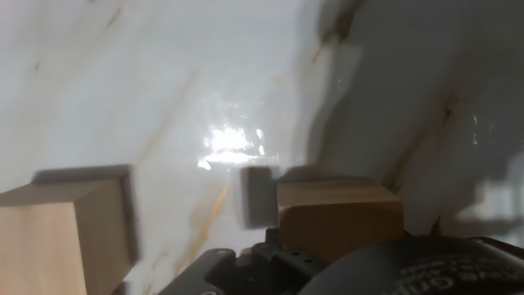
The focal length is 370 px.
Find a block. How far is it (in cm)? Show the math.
Position in the image: (341, 215)
Edge pixels: (279, 224), (403, 216)
Apparent span = √((403 − 279)² + (224 − 216)²) = 124 px
True span ≈ 5.7 cm
Depth = focal length × true span ÷ apparent span = 370 × 5.7 ÷ 124 = 17.0 cm
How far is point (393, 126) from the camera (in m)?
0.225
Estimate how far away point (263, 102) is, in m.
0.224
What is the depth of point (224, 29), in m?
0.218
